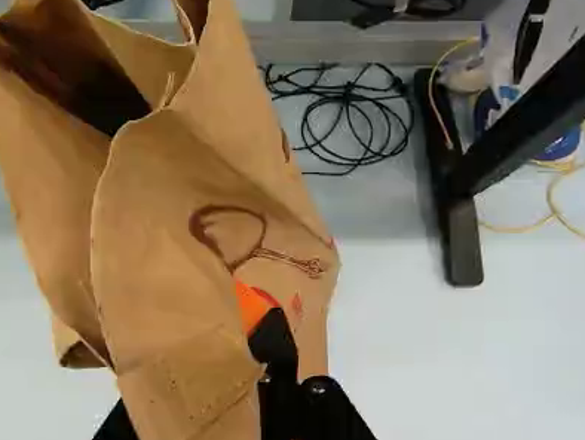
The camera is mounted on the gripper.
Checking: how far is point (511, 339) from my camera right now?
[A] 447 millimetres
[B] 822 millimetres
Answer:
B
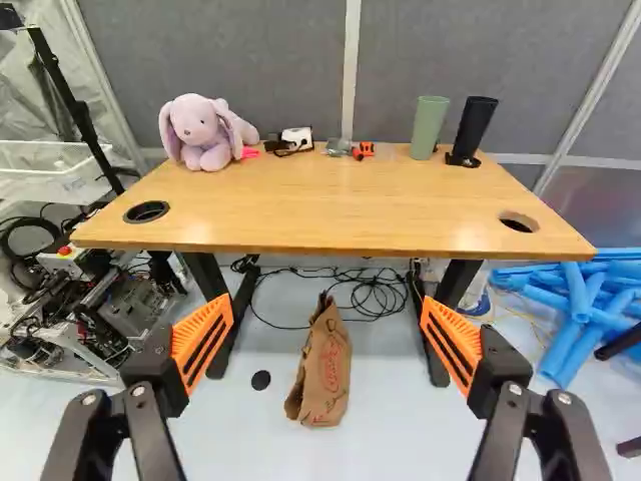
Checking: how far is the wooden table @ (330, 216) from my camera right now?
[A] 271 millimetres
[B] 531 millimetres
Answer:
B
